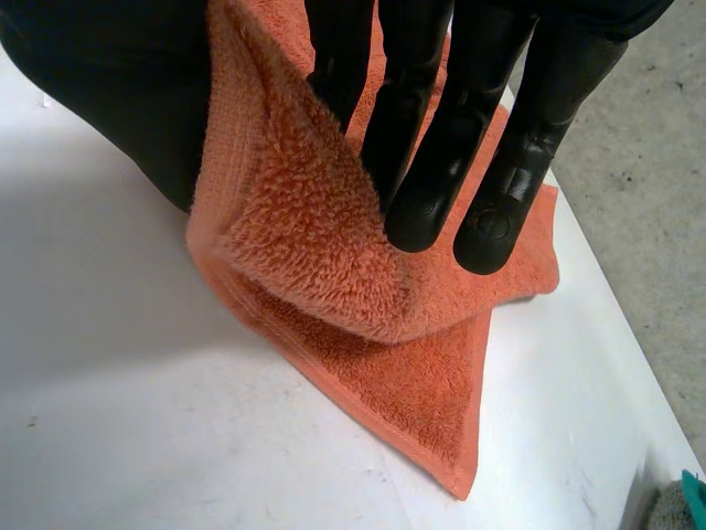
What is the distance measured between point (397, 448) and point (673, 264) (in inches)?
21.40

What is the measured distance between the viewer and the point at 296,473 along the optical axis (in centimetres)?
14.1

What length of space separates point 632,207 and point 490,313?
0.417m

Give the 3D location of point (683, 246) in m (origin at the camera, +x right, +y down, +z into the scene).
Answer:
(0.416, -0.018, 0.536)

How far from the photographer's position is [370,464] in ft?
0.533

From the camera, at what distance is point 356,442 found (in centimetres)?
16.2

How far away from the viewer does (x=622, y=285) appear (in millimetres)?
582

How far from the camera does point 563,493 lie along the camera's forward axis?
25.5 cm

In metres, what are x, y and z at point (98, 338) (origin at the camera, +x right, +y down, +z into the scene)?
(-0.068, 0.021, 0.116)

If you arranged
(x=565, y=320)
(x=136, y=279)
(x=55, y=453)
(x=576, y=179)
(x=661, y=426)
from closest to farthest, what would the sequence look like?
(x=55, y=453), (x=136, y=279), (x=565, y=320), (x=661, y=426), (x=576, y=179)

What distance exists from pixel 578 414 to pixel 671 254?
0.352m

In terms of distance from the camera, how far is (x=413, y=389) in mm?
191

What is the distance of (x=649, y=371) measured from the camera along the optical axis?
0.558m

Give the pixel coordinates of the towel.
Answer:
(332, 254)

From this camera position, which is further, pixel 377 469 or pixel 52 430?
pixel 377 469

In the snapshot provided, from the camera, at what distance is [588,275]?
0.523 metres

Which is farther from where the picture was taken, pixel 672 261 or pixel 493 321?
pixel 672 261

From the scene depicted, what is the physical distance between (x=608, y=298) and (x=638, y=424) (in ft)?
0.584
